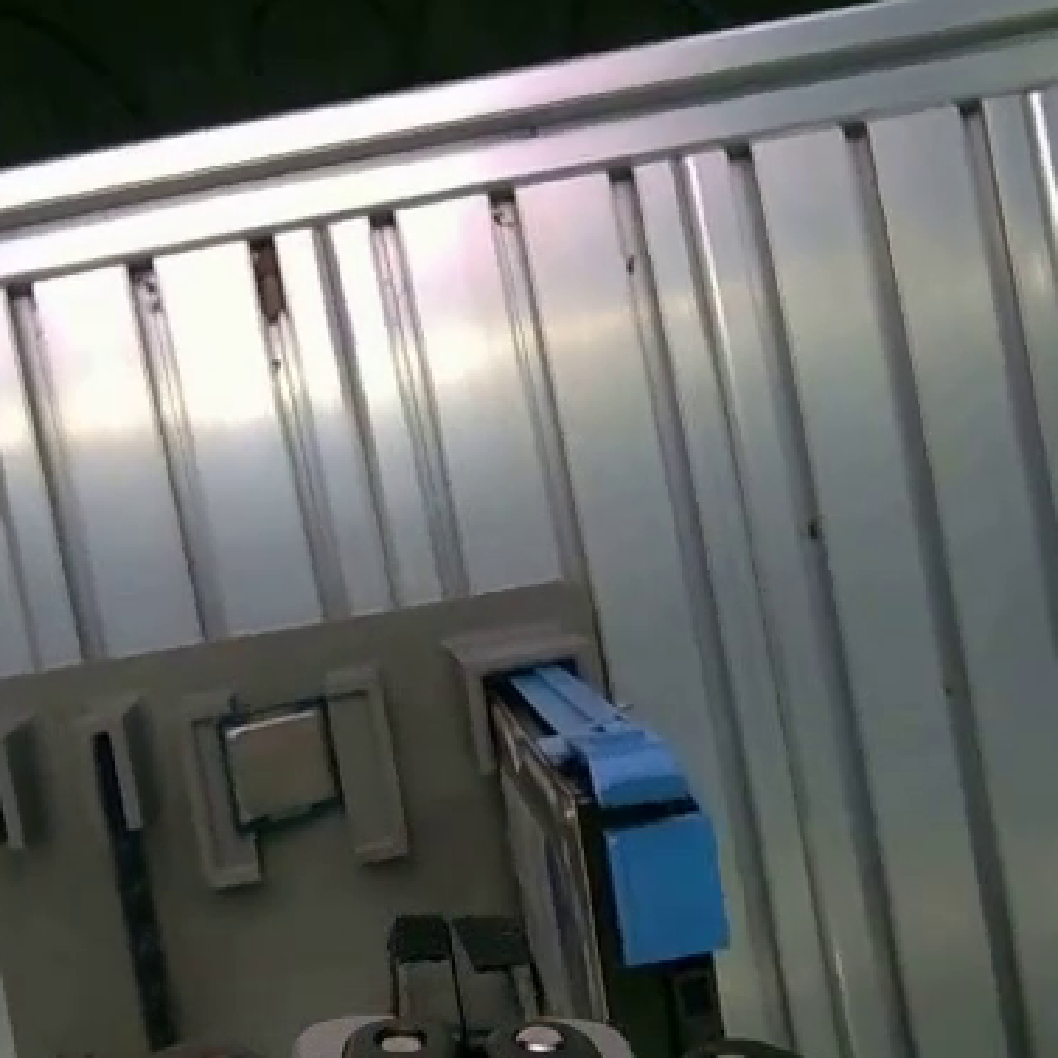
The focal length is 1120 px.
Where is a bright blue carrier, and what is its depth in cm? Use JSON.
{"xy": [635, 834], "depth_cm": 20.7}
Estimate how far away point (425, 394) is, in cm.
36.6
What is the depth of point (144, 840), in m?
0.356
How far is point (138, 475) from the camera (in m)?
0.363
